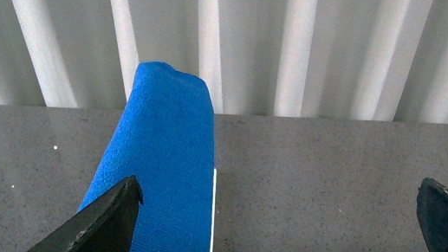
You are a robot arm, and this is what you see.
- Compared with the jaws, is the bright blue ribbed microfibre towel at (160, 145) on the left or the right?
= left
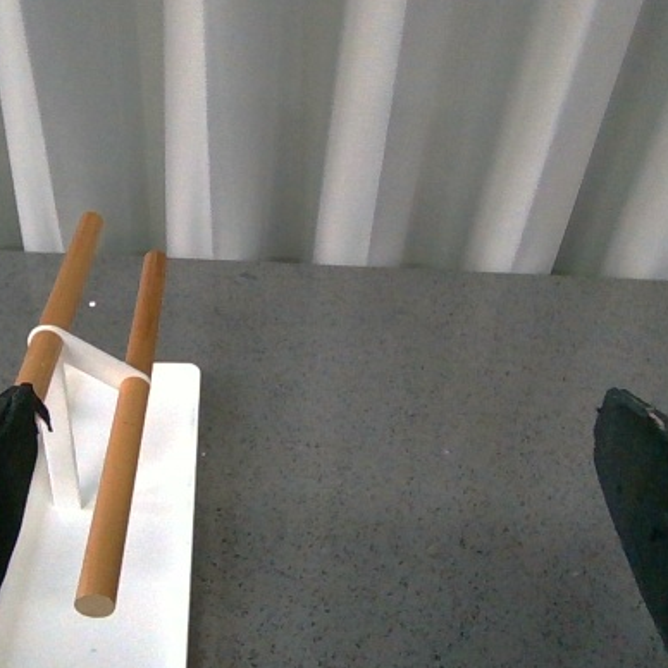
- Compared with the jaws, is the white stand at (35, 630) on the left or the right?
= left
